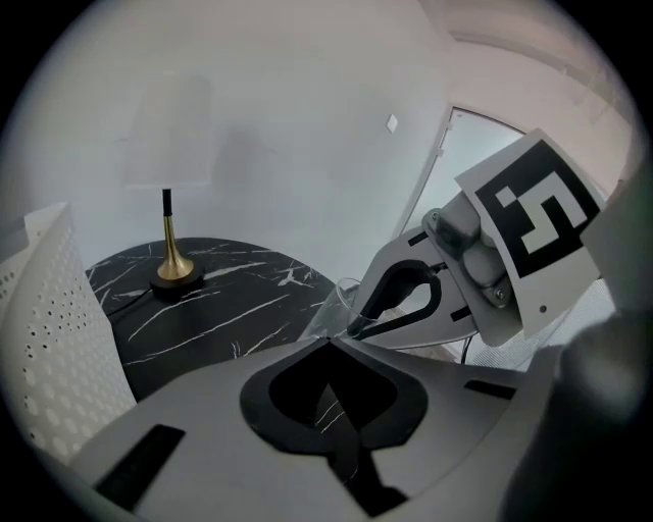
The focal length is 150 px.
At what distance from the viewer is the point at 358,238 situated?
1072mm

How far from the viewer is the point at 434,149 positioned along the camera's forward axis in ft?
3.541

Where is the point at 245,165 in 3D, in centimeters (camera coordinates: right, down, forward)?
(-26.4, -30.9, 41.7)

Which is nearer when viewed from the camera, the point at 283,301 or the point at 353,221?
the point at 283,301

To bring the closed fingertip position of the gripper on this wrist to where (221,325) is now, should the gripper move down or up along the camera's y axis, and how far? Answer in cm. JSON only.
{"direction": "down", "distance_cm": 6.7}

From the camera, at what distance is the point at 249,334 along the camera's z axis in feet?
0.813

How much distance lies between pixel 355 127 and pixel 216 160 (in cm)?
59.1

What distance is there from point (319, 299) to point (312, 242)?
0.462 m

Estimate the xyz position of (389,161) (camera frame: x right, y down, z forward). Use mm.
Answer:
(388, -625, 830)

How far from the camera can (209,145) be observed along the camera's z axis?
311mm

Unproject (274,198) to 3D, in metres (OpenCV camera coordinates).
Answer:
(-0.200, -0.241, 0.549)

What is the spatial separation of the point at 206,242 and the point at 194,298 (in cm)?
24.5

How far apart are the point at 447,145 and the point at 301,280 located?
1.767 meters

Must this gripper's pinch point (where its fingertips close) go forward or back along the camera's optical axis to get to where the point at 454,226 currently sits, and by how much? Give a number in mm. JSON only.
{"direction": "back", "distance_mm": 37}

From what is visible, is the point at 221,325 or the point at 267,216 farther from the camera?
the point at 267,216

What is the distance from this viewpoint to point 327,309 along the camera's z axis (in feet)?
0.511

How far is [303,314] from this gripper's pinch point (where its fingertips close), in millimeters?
242

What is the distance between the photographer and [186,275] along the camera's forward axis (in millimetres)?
266

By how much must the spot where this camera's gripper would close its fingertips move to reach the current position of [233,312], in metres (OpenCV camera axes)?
(-0.197, 0.050, 0.162)

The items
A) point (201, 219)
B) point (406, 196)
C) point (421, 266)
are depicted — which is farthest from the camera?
point (406, 196)

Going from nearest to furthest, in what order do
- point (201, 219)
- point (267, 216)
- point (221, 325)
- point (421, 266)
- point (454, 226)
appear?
point (454, 226)
point (421, 266)
point (221, 325)
point (201, 219)
point (267, 216)

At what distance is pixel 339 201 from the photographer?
30.12 inches

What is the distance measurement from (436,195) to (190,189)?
1733mm

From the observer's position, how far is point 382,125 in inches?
25.10

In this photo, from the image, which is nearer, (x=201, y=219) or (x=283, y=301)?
(x=283, y=301)

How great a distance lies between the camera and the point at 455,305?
0.085 m

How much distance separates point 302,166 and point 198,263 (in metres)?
0.492
